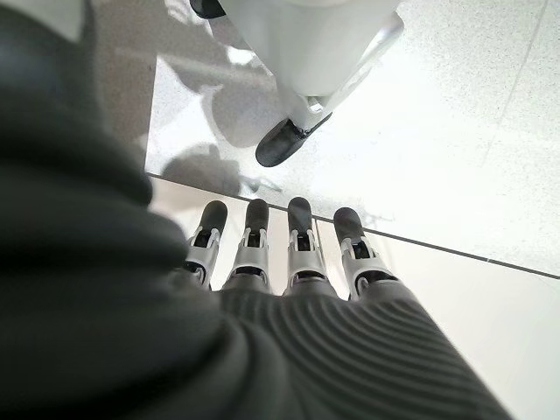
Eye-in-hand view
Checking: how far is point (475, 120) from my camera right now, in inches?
20.0 in
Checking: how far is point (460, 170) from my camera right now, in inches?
21.2 in
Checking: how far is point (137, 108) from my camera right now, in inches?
23.0 in
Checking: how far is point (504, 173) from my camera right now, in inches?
20.8 in
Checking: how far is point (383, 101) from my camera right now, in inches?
20.6 in
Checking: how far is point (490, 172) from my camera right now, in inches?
20.9 in
